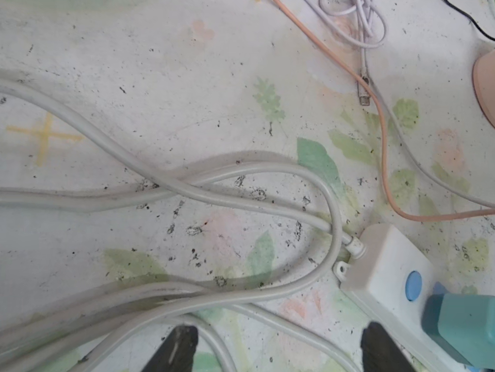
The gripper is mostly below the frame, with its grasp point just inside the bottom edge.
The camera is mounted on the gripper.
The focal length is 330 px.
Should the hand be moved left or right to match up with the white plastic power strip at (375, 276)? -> right
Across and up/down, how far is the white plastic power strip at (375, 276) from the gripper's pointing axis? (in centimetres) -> right 6.4 and down 7.3
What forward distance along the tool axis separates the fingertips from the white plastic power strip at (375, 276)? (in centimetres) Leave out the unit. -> 9.7
